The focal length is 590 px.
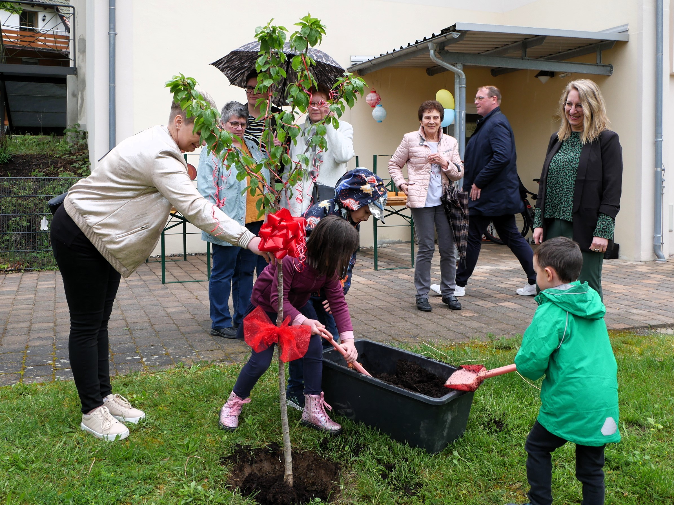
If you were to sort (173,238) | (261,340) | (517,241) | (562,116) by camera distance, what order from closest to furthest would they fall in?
1. (261,340)
2. (562,116)
3. (517,241)
4. (173,238)

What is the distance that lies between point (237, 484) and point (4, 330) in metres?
3.38

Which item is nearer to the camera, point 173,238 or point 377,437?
point 377,437

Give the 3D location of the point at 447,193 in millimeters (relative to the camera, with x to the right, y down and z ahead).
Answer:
(1061, -564, 5617)

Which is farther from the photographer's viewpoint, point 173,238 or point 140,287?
point 173,238

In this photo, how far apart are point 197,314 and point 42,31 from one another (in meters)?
12.4

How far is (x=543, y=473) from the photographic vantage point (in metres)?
2.24

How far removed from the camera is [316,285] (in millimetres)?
2873

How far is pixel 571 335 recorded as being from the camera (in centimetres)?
219

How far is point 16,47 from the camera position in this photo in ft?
48.4

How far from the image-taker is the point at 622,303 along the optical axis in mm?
6035

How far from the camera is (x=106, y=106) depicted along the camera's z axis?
8.45 m

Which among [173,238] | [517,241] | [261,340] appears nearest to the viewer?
[261,340]

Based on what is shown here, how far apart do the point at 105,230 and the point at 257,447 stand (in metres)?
1.26

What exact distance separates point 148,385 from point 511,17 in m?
10.2

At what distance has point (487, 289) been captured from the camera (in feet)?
22.3

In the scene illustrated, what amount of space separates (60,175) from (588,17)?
8717 mm

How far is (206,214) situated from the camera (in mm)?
2508

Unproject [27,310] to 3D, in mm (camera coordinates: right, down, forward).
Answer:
(-2992, 560, 5664)

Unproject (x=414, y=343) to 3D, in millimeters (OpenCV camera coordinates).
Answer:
(608, 713, 4605)

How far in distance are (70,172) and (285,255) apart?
8154 mm

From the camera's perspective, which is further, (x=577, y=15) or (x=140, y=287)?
(x=577, y=15)

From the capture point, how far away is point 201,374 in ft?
12.3
